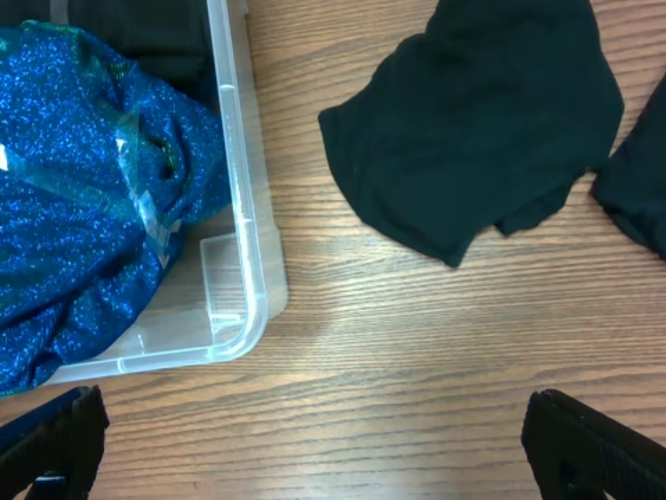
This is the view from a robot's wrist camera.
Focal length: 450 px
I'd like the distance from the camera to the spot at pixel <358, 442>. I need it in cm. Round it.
36
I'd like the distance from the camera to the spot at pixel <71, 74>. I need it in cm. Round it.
25
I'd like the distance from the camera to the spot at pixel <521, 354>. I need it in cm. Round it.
34
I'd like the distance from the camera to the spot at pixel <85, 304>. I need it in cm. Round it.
27
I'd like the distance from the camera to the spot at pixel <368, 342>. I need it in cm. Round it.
36
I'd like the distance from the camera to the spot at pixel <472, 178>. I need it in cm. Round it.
35
